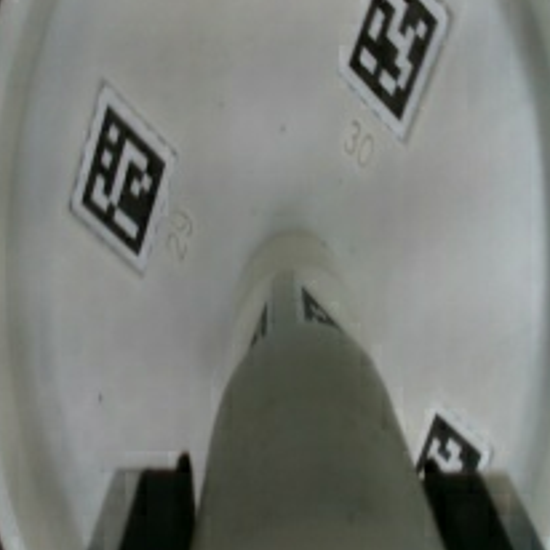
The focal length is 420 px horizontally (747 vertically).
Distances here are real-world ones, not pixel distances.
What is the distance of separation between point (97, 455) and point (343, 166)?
0.330 feet

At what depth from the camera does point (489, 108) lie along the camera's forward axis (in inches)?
5.24

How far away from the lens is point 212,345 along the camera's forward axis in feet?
0.469

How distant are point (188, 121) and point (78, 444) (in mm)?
73

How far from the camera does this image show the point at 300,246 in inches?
5.33

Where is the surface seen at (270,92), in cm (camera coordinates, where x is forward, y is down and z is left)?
(13.2, -3.2, 0.1)

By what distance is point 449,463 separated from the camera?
0.150m

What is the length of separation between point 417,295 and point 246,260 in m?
0.058

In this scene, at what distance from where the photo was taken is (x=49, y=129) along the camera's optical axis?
13.2 centimetres

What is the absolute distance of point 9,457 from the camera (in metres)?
0.137

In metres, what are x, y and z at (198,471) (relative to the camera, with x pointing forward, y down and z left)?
(0.149, 0.039, 0.027)

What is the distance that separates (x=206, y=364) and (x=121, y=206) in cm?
4.0

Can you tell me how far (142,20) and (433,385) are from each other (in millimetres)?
116

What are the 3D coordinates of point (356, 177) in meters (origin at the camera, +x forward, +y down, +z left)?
(0.136, -0.018, -0.026)

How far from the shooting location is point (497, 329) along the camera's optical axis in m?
0.142

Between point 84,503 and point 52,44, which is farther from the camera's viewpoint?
point 84,503

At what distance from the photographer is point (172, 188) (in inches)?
5.34

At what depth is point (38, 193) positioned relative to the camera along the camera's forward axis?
0.440ft
